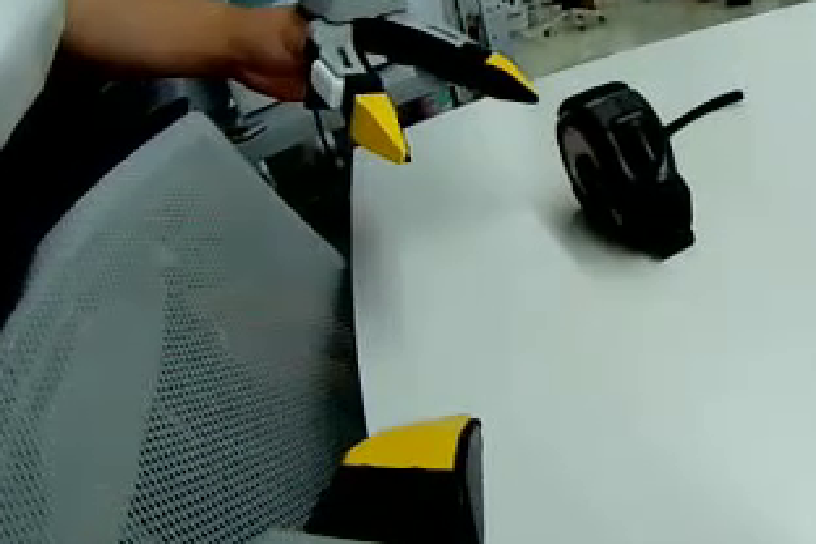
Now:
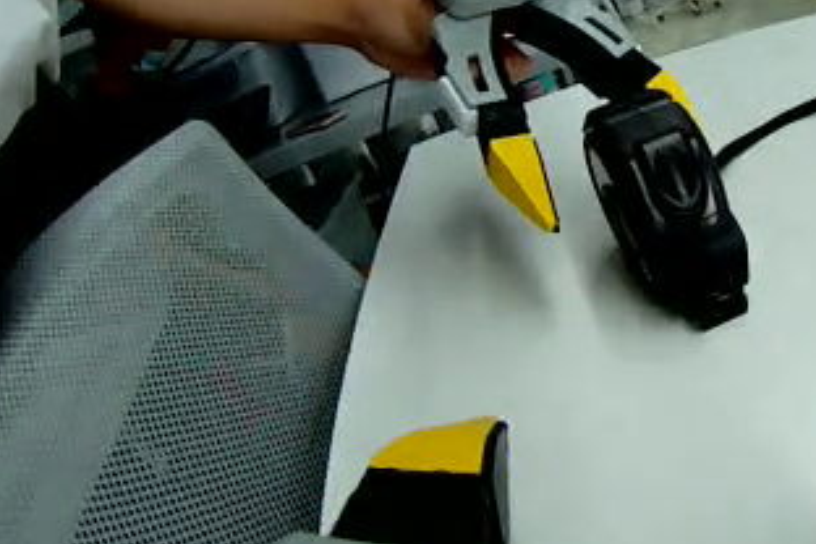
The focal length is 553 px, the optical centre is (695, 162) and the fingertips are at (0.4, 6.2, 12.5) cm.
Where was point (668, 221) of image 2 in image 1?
[638, 177]
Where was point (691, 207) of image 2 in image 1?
[654, 168]
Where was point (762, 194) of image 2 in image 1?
[689, 171]
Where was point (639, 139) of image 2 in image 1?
[613, 116]
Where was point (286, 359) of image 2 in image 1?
[294, 329]
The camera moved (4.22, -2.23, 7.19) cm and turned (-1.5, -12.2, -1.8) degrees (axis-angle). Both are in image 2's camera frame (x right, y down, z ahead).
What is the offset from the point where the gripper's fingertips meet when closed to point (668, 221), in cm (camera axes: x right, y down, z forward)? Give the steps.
Same point in image 1: (638, 177)
Lens distortion: small
Without the rotation = (638, 177) rotated by (1.5, 12.2, 1.8) degrees = (756, 163)
Disparity in x = 756 - 668 = 88 px
Pixels from centre = 756 - 695 = 61 px
Depth = (focal length * move right - pixels from centre * move ahead) / disparity = (553 * 4.22 - 61 * 7.19) / 88 = (2333.66 - 438.59) / 88 = 1895.07 / 88 = 21.5 cm
Right of the camera = (x - centre x) * depth / focal length = (668 - 695) * 21.5 / 553 = -1.0 cm
Down from the camera = (y - centre y) * depth / focal length = (221 - 162) * 21.5 / 553 = 2.3 cm
Offset = (right, down, depth) - fingertips = (-1.0, 2.3, 21.5) - (0.4, 6.2, 12.5) = (-1.4, -3.9, 9.0) cm
Between the fingers? no
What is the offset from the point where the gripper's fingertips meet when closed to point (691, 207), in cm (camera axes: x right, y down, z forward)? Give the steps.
Same point in image 1: (654, 168)
Lens distortion: small
Without the rotation = (654, 168) rotated by (1.5, 12.2, 1.8) degrees = (772, 154)
Disparity in x = 772 - 691 = 81 px
Pixels from centre = 772 - 695 = 77 px
Depth = (focal length * move right - pixels from centre * move ahead) / disparity = (553 * 4.22 - 77 * 7.19) / 81 = (2333.66 - 553.63) / 81 = 1780.03 / 81 = 22.0 cm
Right of the camera = (x - centre x) * depth / focal length = (691 - 695) * 22.0 / 553 = -0.2 cm
Down from the camera = (y - centre y) * depth / focal length = (207 - 162) * 22.0 / 553 = 1.8 cm
Offset = (right, down, depth) - fingertips = (-0.2, 1.8, 22.0) - (0.4, 6.2, 12.5) = (-0.6, -4.4, 9.5) cm
Between the fingers? no
